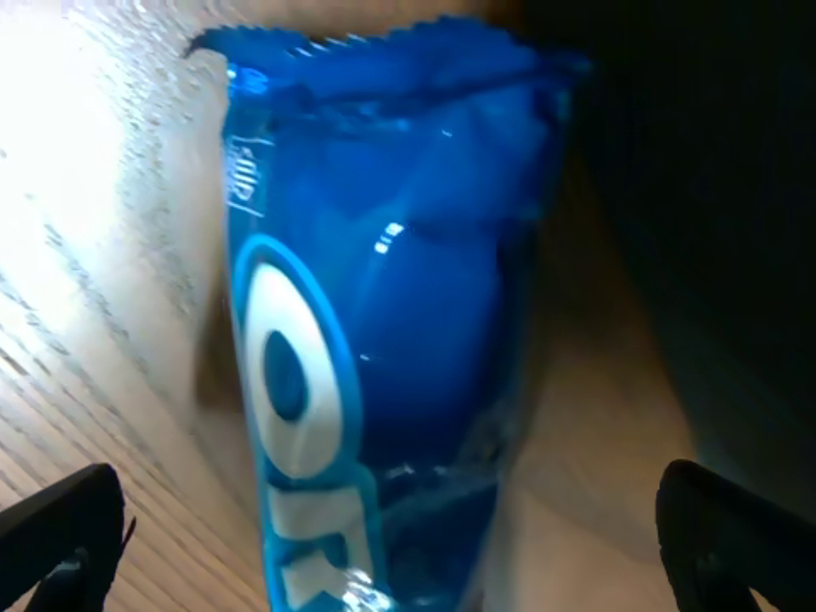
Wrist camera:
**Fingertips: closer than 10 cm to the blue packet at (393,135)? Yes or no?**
Yes.

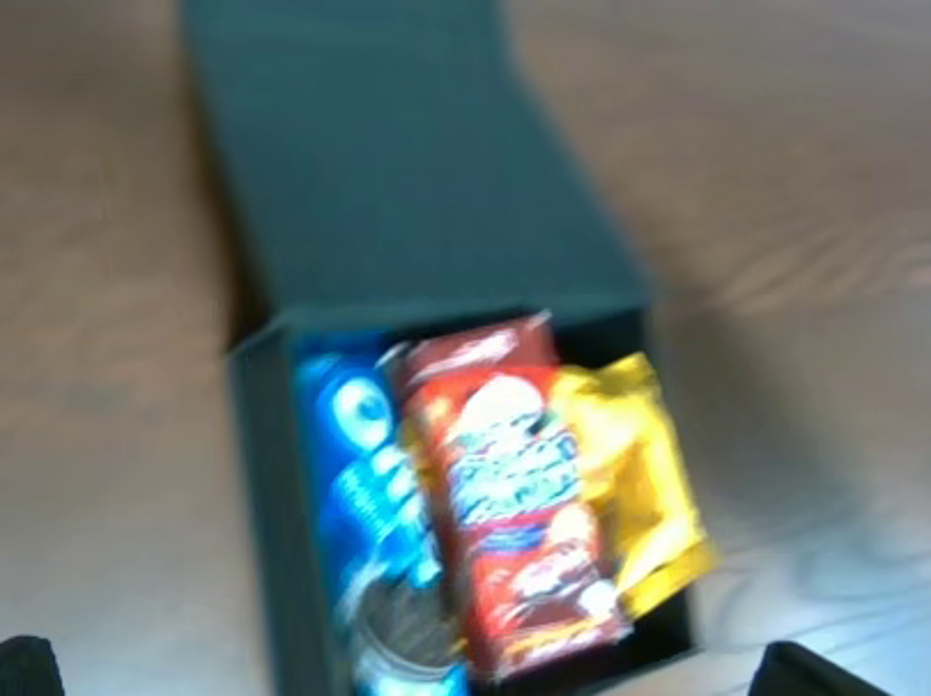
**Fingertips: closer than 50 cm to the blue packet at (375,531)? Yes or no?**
Yes.

